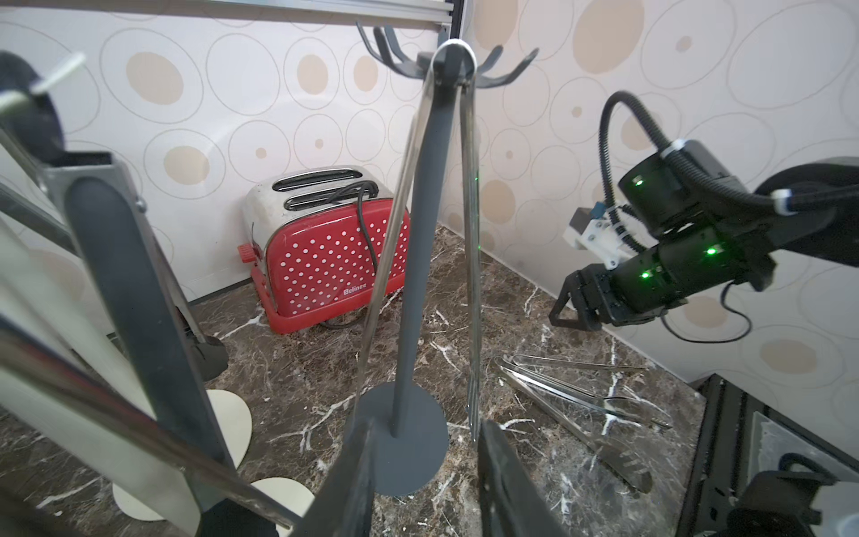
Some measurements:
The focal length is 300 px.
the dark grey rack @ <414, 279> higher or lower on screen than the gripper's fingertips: Higher
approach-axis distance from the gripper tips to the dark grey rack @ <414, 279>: 15 centimetres
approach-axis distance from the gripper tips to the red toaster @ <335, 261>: 36 centimetres
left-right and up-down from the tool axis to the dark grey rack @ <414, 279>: 1 centimetre left, 3 centimetres down
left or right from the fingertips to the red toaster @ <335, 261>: Left
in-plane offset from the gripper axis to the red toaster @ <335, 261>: 14 centimetres left; 12 centimetres down
